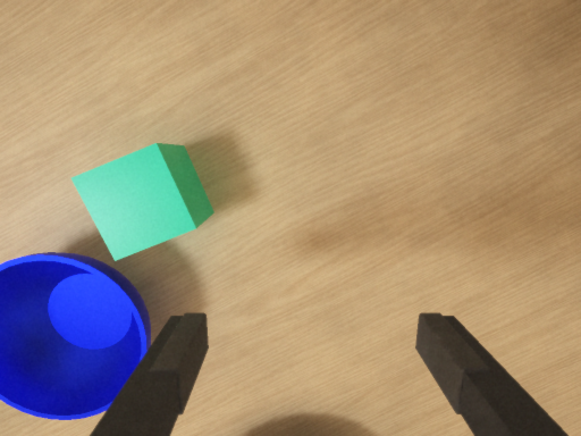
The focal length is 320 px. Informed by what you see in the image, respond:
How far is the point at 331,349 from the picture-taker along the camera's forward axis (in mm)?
221

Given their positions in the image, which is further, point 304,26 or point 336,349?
point 336,349

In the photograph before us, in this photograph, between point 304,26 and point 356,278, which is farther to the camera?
point 356,278

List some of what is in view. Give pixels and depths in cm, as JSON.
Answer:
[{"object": "cube", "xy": [144, 198], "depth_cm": 15.3}, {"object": "bowl", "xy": [67, 334], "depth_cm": 20.9}]

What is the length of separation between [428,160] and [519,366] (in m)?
0.165

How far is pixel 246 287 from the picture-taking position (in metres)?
0.211

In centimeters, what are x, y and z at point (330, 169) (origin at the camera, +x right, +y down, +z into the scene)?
(2.5, -3.0, 19.7)

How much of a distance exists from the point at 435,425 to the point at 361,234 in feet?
0.520

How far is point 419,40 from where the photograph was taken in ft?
0.604

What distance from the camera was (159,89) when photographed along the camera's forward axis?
7.29 inches

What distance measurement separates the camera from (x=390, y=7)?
0.180 metres

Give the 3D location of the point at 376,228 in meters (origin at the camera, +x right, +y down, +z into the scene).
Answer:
(0.055, 0.007, 0.205)

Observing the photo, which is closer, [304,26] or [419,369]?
[304,26]

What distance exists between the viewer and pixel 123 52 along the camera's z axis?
0.181m

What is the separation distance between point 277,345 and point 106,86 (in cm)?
19.4

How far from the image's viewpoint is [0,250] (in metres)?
0.201

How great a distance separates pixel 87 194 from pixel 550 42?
26.8 cm

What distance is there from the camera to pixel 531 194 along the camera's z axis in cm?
20.4
